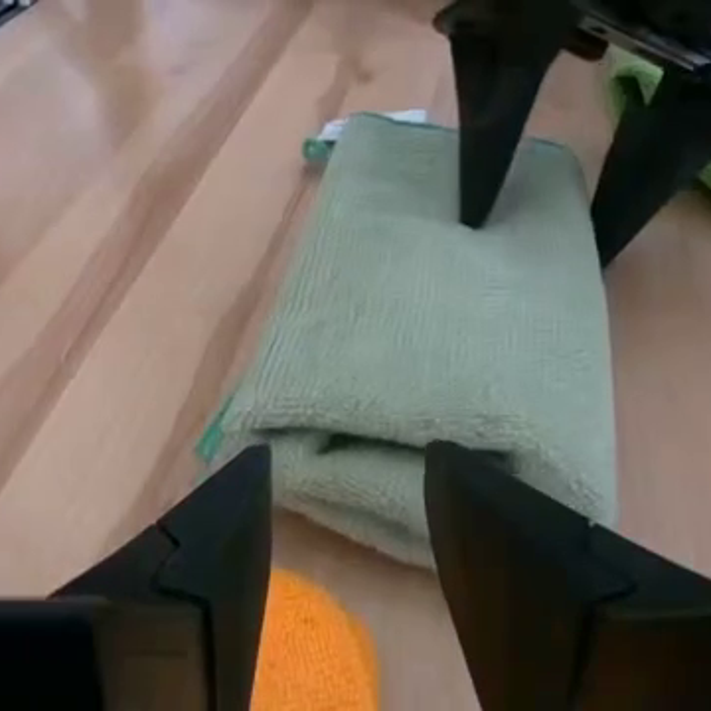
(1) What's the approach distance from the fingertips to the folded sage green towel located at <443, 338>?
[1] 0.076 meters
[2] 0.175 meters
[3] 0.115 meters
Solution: 1
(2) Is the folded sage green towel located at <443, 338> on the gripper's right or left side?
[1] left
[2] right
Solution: 2
